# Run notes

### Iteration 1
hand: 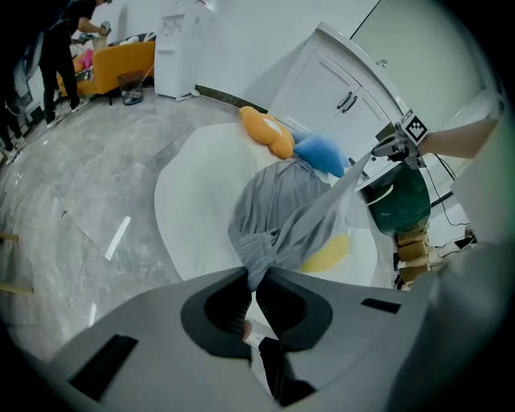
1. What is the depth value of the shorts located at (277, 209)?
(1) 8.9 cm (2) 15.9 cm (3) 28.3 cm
(3)
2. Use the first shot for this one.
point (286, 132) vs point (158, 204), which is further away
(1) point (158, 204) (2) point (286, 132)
(2)

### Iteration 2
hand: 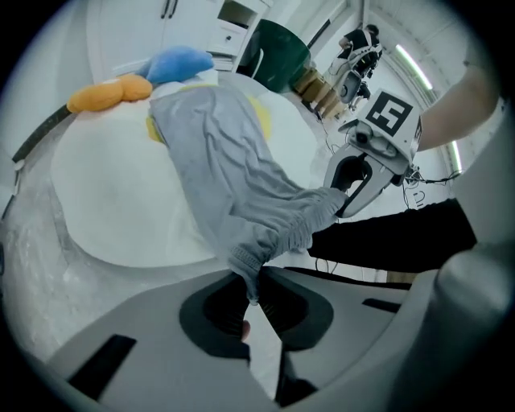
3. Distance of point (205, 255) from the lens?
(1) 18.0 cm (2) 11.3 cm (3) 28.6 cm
(1)
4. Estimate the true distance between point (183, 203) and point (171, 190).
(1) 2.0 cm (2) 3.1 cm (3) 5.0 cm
(2)
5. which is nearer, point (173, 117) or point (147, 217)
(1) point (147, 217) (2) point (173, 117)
(1)

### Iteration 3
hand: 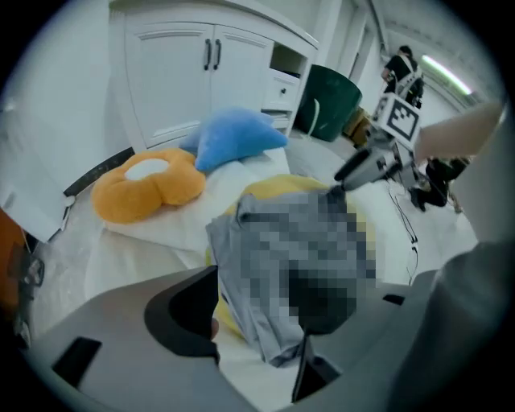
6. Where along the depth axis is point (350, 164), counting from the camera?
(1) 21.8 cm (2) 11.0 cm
(1)
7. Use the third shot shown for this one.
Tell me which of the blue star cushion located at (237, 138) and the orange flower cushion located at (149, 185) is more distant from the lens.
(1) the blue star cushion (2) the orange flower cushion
(1)
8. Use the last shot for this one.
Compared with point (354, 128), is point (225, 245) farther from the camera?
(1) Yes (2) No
(2)
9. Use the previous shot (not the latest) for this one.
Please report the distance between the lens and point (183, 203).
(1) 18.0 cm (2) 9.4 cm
(1)
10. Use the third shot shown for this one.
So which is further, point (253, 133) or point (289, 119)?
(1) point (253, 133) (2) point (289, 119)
(2)
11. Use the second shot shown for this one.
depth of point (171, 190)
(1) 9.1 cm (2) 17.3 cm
(2)
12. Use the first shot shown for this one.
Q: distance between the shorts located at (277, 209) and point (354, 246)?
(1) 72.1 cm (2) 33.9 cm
(2)
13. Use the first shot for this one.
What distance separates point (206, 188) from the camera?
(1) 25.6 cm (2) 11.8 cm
(1)
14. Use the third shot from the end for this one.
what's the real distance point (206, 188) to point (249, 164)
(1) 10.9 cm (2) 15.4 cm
(2)
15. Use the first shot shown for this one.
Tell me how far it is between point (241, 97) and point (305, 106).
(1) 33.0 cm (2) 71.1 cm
(2)
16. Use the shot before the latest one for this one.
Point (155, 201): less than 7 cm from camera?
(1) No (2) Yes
(1)
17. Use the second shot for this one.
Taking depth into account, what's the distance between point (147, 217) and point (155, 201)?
2.7 cm.
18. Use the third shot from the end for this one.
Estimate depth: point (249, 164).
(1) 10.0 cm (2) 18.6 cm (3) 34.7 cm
(3)
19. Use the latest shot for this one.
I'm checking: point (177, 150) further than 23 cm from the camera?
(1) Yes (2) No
(1)
